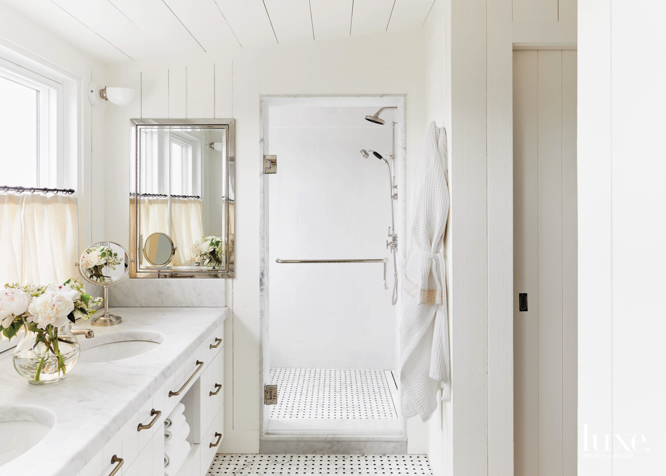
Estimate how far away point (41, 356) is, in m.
1.25
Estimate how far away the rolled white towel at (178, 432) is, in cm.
157.3
